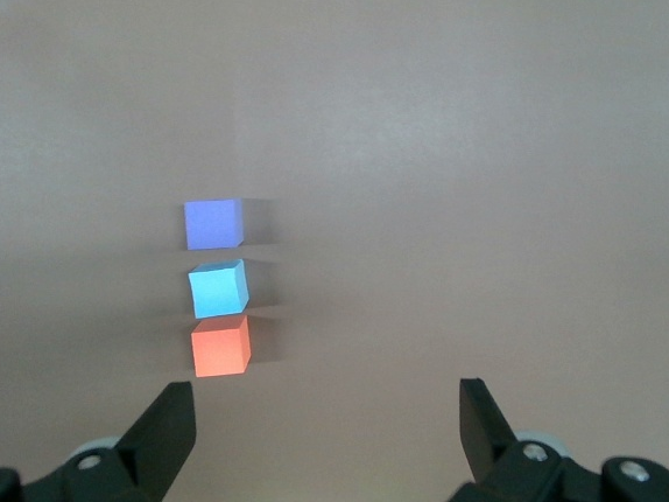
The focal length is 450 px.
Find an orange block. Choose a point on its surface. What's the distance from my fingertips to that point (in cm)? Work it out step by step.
Where the fingertips would meet: at (327, 388), depth ≈ 16.4 cm
Orange block: at (220, 343), depth ≈ 58.3 cm
Forward = object depth - fingertip depth = 58.3 - 16.4 = 41.9 cm
Right of the fingertips ≈ -16.6 cm
Down from the fingertips ≈ 9.6 cm
Straight-line distance = √(forward² + right² + down²) = √(41.9² + (-16.6)² + 9.6²) = 46.1 cm
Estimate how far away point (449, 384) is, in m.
0.672
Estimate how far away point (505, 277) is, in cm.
65.8
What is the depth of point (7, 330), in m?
0.616
